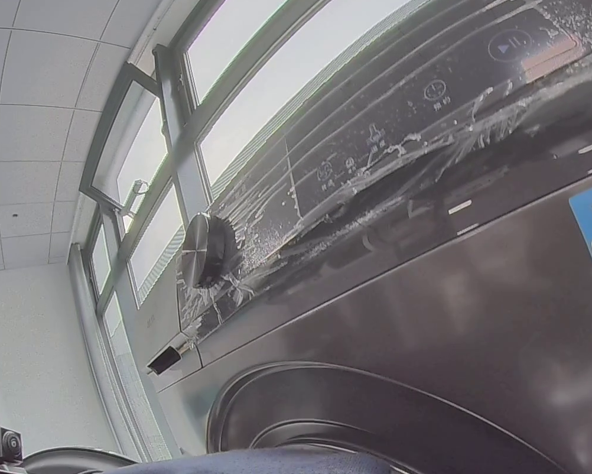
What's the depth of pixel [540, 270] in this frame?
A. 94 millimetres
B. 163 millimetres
A
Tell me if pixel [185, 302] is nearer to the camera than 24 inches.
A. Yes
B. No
A
